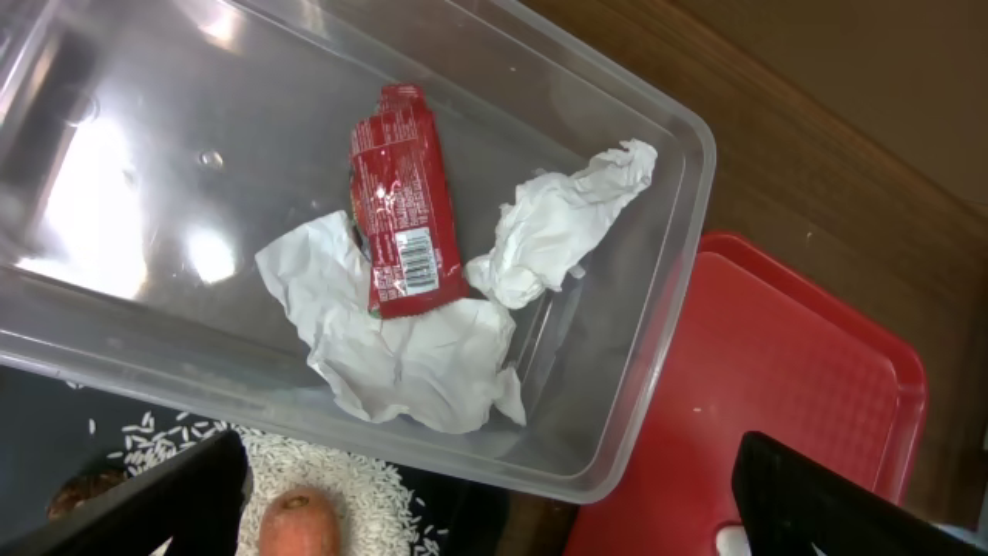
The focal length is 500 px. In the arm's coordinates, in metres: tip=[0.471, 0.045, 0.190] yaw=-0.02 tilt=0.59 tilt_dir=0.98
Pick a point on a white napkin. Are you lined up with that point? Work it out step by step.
White napkin: pixel (412, 365)
Where the gripper would land: (380, 358)
Gap right in the picture ~ 0.018 m
Gap up in the picture ~ -0.006 m
Picture right, in the arm's axes = (cos(yaw), sin(yaw)) = (cos(-0.02), sin(-0.02)) = (1.000, -0.020)
Picture up, in the arm's axes = (-sin(yaw), cos(yaw)) = (0.020, 1.000)
Move = gap right * picture right + gap up * picture up = 0.018 * (1.000, -0.020) + (-0.006) * (0.020, 1.000) = (0.018, -0.006) m
Target = tip + move = (0.471, 0.045) + (0.018, -0.006) = (0.489, 0.039) m
Length of the move = sqrt(0.018**2 + (-0.006)**2) = 0.019 m
Lined up (within 0.02 m)? 0.019 < 0.02, so yes
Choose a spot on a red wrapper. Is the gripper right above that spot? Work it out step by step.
Red wrapper: pixel (399, 193)
Where the gripper would land: (380, 358)
Gap right in the picture ~ 0.007 m
Gap up in the picture ~ 0.081 m
Picture right, in the arm's axes = (cos(yaw), sin(yaw)) = (cos(-0.02), sin(-0.02)) = (1.000, -0.020)
Picture up, in the arm's axes = (-sin(yaw), cos(yaw)) = (0.020, 1.000)
Move = gap right * picture right + gap up * picture up = 0.007 * (1.000, -0.020) + 0.081 * (0.020, 1.000) = (0.009, 0.081) m
Target = tip + move = (0.471, 0.045) + (0.009, 0.081) = (0.480, 0.126) m
Length of the move = sqrt(0.009**2 + 0.081**2) = 0.081 m
Lined up (within 0.02 m)? 0.081 >= 0.02, so no
